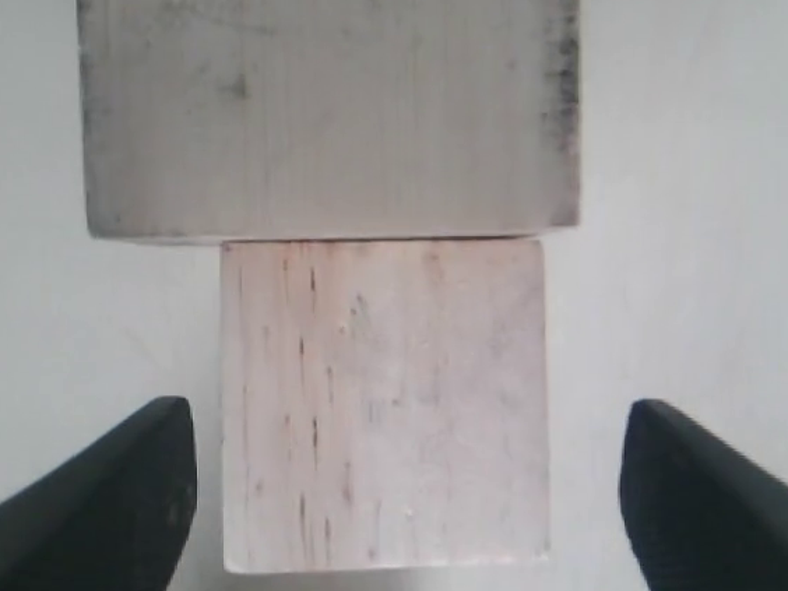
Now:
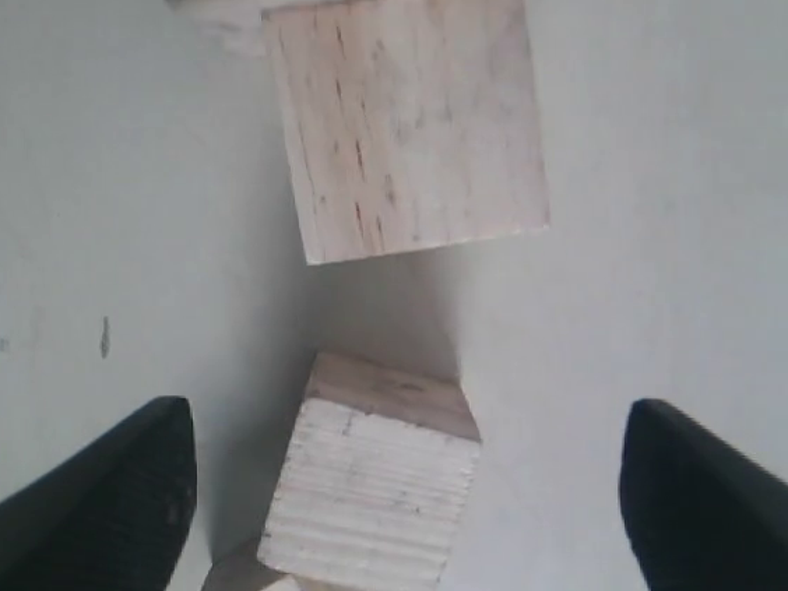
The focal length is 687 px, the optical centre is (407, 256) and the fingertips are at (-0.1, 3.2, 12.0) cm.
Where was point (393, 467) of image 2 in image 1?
out of view
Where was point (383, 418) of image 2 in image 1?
out of view
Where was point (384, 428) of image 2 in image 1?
out of view
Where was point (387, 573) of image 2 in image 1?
out of view
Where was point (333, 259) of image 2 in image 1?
[261, 569]
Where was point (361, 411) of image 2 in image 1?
out of view
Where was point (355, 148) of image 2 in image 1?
[311, 423]
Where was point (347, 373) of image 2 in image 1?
out of view
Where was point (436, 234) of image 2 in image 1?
[400, 550]
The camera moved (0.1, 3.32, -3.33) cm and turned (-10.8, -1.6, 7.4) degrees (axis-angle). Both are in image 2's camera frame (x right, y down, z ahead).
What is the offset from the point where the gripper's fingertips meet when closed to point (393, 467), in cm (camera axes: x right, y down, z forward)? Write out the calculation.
In image 1: out of view, so can't triangulate
Depth ≈ 18.4 cm
Right of the camera = (x − centre x) × depth ÷ focal length = (393 − 407) × 18.4 ÷ 687 = -0.4 cm
Down from the camera = (y − centre y) × depth ÷ focal length = (467 − 256) × 18.4 ÷ 687 = 5.7 cm
From the fingertips = (right, down, depth) − fingertips = (-0.4, 5.7, 18.4) − (-0.1, 3.2, 12.0) = (-0.3, 2.5, 6.4) cm
Would closing now pinch that exact spot? no
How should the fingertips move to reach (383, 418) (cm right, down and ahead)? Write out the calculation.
In image 1: out of view, so can't triangulate
Depth ≈ 18.2 cm
Right of the camera = (x − centre x) × depth ÷ focal length = (383 − 407) × 18.2 ÷ 687 = -0.6 cm
Down from the camera = (y − centre y) × depth ÷ focal length = (418 − 256) × 18.2 ÷ 687 = 4.3 cm
From the fingertips = (right, down, depth) − fingertips = (-0.6, 4.3, 18.2) − (-0.1, 3.2, 12.0) = (-0.5, 1.1, 6.2) cm
Would closing now pinch that exact spot? no
